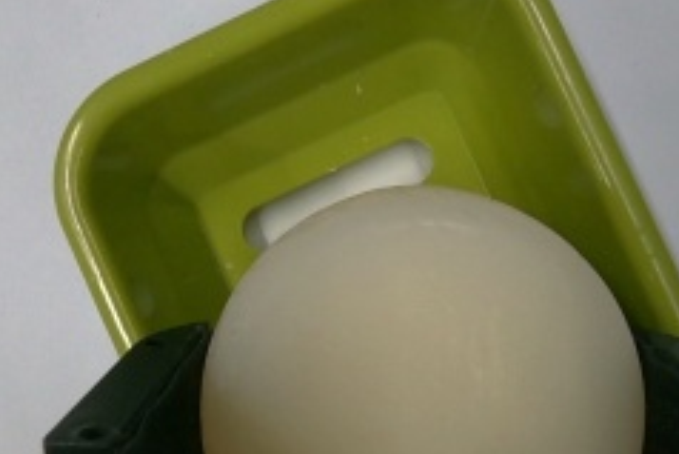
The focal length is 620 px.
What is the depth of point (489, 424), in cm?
7.6
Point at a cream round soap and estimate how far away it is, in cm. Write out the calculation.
Position in the image: (423, 386)
Opposite edges: (203, 411), (643, 411)
Size in the image = 643 - 203 = 440 px
Physical size ≈ 5.8 cm
Depth = focal length · physical size / size in the image = 620 · 5.8 / 440 = 8.2 cm
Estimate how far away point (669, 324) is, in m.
0.101
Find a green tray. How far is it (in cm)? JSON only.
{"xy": [378, 61], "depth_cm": 12.2}
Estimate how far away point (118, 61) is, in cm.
14.4
